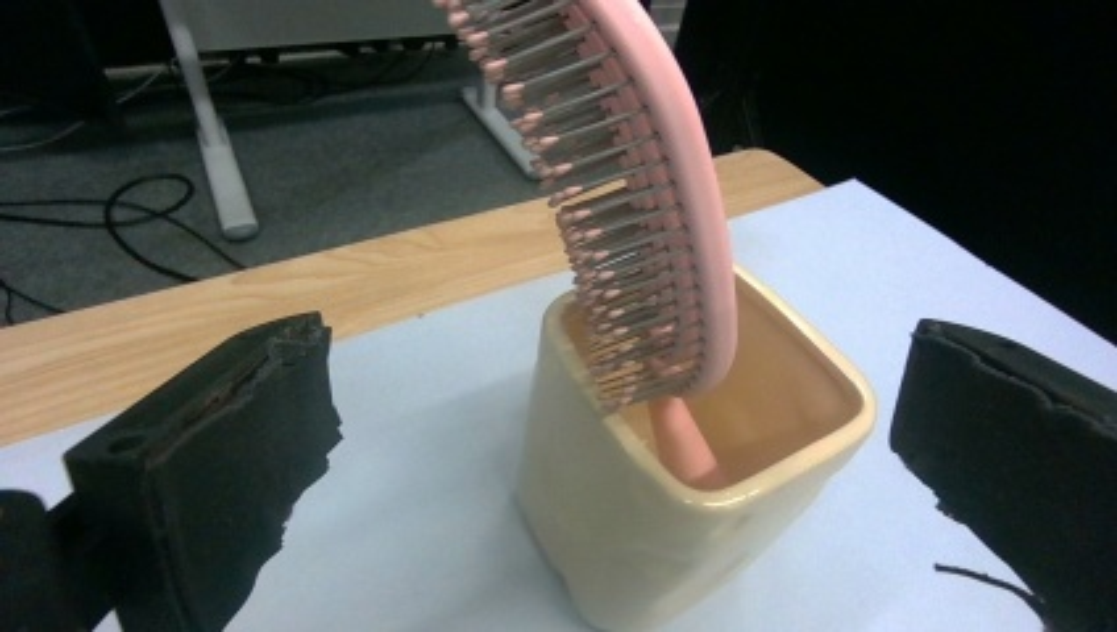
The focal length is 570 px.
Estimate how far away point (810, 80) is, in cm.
122.1
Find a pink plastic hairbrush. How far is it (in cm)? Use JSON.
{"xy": [575, 59], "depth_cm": 9.8}
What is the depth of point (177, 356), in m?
0.299
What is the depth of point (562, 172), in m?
0.106
